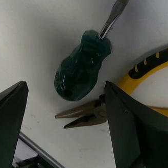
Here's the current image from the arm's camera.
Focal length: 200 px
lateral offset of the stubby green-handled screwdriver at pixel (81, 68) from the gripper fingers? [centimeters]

Right: 1.2cm.

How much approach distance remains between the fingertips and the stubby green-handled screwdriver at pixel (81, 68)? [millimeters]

12mm.

